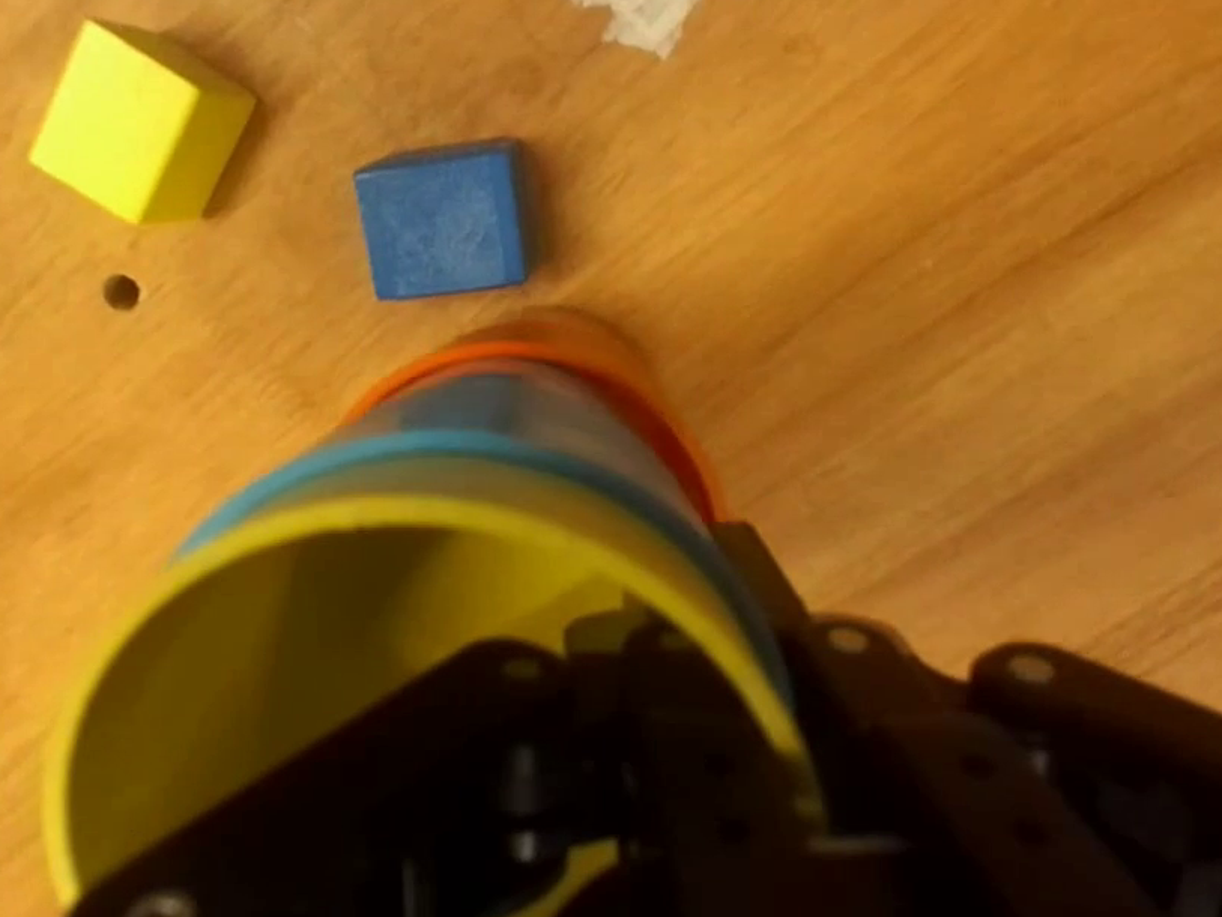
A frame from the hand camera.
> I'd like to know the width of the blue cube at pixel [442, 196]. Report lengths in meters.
0.035 m.
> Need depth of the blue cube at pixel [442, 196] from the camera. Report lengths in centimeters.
23.5 cm.
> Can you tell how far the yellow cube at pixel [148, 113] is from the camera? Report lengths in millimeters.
237 mm.
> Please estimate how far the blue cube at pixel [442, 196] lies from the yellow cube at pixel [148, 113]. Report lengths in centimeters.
6.6 cm.
